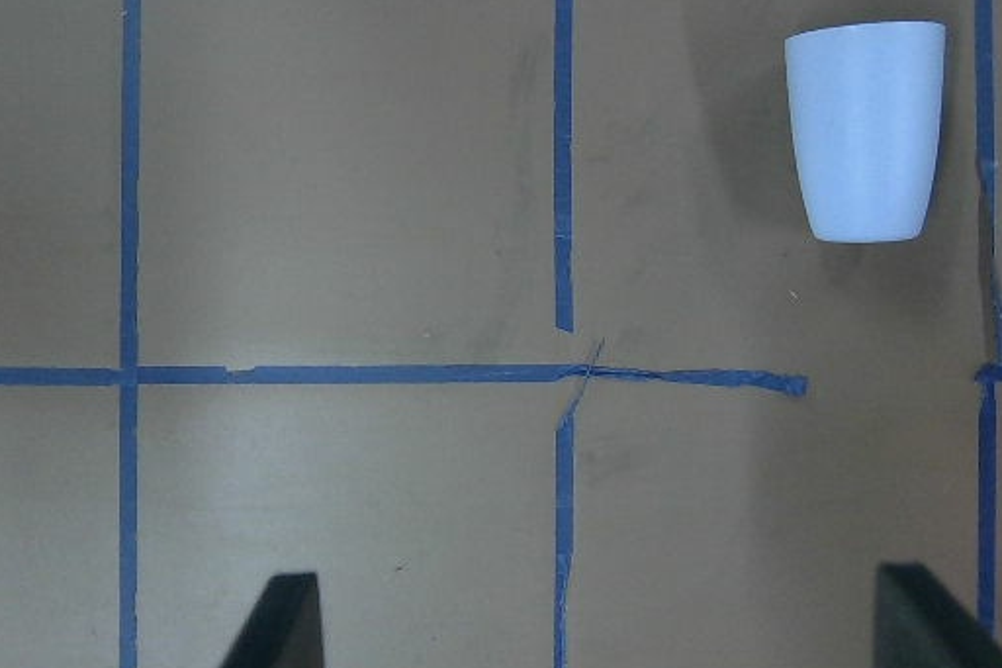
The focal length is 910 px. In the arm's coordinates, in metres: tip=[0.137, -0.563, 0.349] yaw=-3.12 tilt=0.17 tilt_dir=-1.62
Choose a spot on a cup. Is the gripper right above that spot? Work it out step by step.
Cup: at (864, 130)
Where the gripper would land: (546, 404)
Offset right in the picture ≈ 0.159 m
Offset up in the picture ≈ 0.139 m
Picture right, in the arm's axes = (cos(yaw), sin(yaw)) = (cos(-3.12), sin(-3.12)) = (-1.000, -0.022)
Picture up, in the arm's axes = (-sin(yaw), cos(yaw)) = (0.022, -1.000)
Move = offset right × picture right + offset up × picture up = 0.159 × (-1.000, -0.022) + 0.139 × (0.022, -1.000) = (-0.156, -0.142) m
New position = tip + move = (0.137, -0.563) + (-0.156, -0.142) = (-0.019, -0.705) m
Length of the move = √((-0.156)² + (-0.142)²) = 0.211 m
Lined up (within 0.02 m)? 0.211 ≥ 0.02, so no
